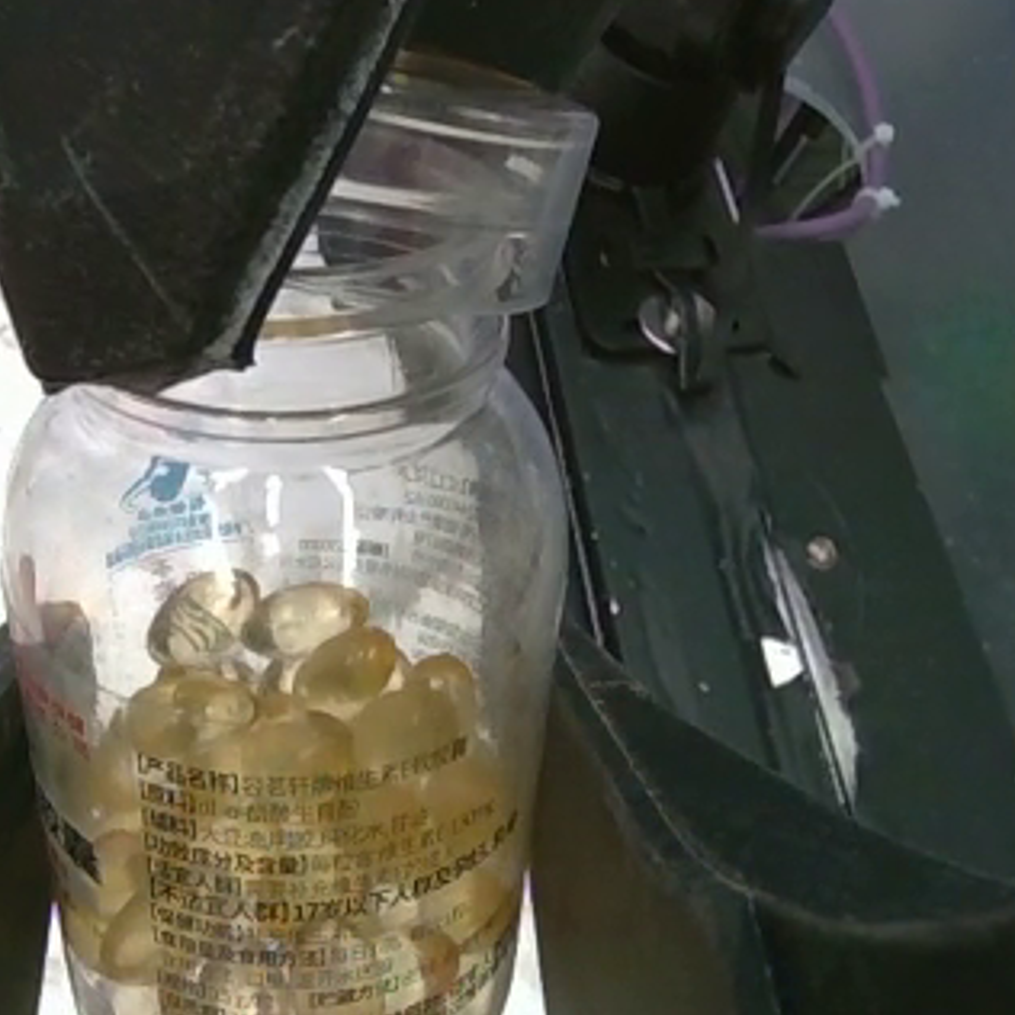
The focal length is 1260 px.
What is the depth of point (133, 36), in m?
0.068
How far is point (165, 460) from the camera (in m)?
0.099
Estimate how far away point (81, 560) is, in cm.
10.2
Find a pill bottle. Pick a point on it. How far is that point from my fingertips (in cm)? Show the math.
Where the fingertips would meet: at (298, 643), depth ≈ 14.9 cm
Pill bottle: at (284, 579), depth ≈ 9.8 cm
Forward = object depth − fingertip depth = 9.8 − 14.9 = -5.1 cm
Right of the fingertips ≈ 0.1 cm
Down from the fingertips ≈ -1.1 cm
Total distance = √(forward² + right² + down²) = √((-5.1)² + 0.1² + (-1.1)²) = 5.2 cm
